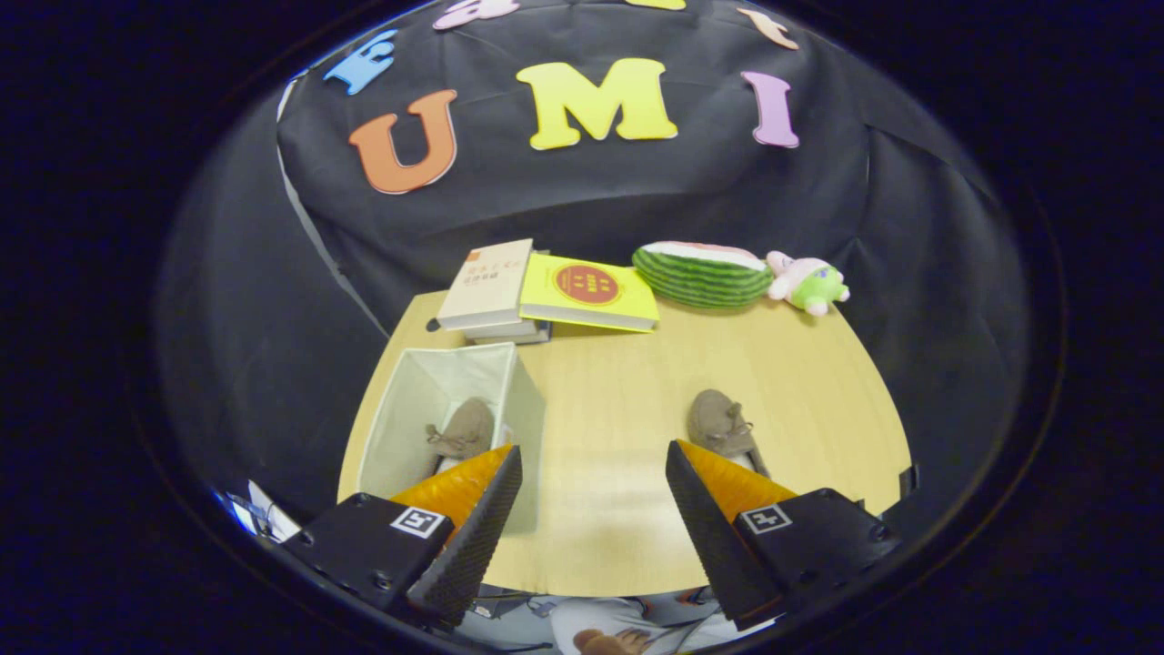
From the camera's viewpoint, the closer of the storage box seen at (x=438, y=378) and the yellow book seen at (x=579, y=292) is the storage box.
